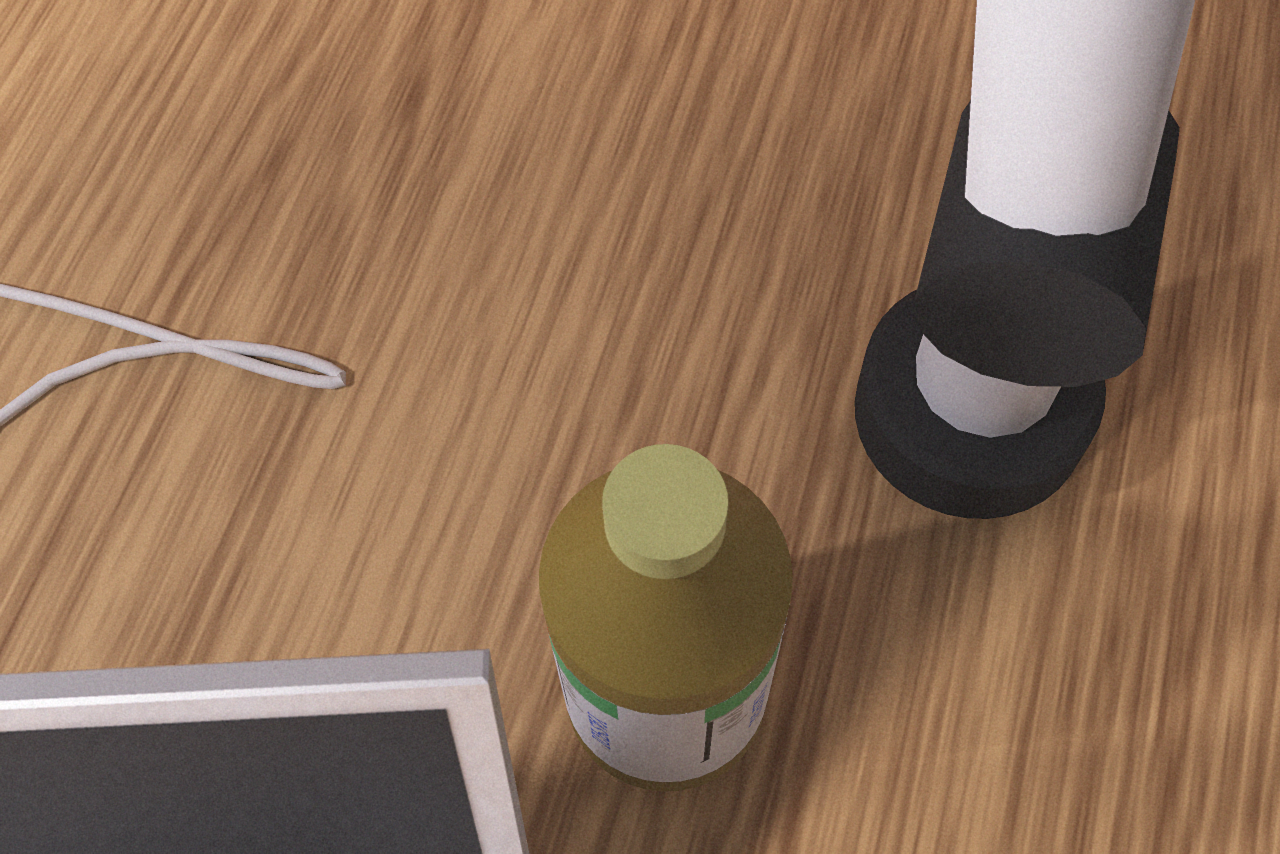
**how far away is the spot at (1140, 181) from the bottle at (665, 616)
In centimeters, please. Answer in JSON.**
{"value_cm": 16.8}

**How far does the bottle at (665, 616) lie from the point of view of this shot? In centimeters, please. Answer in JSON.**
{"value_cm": 35.7}

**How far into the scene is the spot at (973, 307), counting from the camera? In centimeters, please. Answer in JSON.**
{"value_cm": 40.5}

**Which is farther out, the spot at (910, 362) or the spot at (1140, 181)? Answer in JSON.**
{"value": "spot at (910, 362)"}

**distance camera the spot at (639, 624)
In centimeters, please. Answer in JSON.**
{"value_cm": 35.9}

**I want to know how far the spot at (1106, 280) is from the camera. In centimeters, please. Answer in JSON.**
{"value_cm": 38.0}

